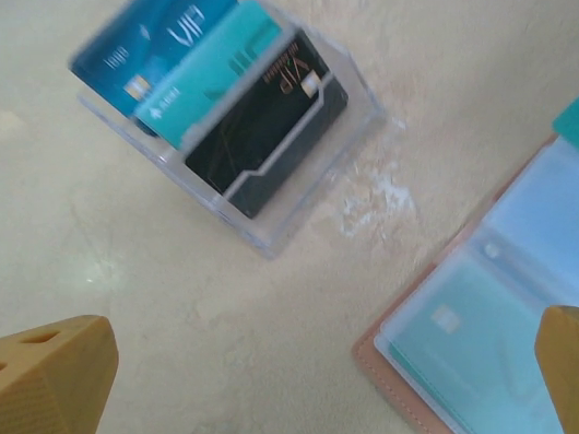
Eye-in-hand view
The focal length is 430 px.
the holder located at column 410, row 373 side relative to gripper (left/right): Right
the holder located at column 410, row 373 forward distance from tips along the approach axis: 6 cm
